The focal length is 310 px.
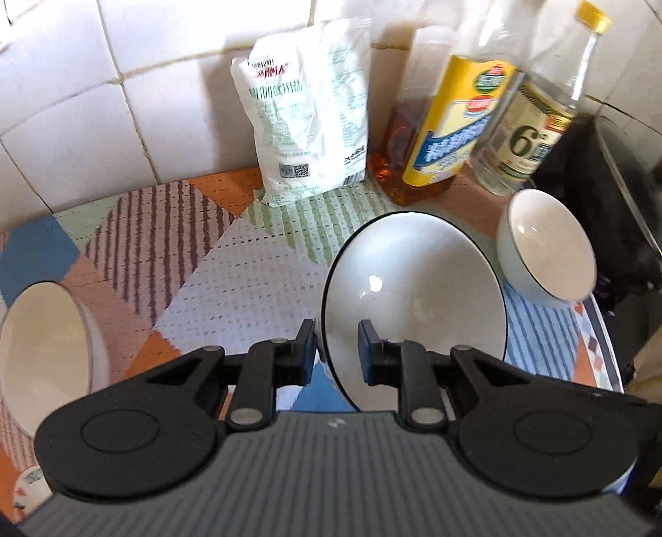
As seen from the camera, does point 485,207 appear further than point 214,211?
Yes

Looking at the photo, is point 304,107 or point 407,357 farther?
point 304,107

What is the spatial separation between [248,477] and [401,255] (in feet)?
0.473

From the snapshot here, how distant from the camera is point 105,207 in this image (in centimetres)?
24.5

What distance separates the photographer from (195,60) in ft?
0.587

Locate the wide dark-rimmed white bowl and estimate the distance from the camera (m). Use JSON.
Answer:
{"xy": [418, 298], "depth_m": 0.170}

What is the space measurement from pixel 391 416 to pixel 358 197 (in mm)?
247

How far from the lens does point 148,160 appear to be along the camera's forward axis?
9.68 inches

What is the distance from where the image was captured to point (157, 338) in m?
0.207

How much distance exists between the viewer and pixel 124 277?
0.224m

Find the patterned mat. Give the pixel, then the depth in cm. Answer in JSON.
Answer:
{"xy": [248, 269], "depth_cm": 24.4}

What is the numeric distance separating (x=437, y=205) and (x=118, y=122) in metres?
0.312

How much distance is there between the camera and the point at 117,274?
0.224 meters

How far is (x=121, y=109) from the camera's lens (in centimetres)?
18.8

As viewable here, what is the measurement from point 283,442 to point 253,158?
10.94 inches

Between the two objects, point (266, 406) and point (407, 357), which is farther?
point (407, 357)

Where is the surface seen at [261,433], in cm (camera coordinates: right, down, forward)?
(-1.5, 3.7, 5.5)

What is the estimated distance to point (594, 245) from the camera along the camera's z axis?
11.49 inches

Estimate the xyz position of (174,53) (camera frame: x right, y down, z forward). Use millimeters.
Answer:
(-117, -147, 167)
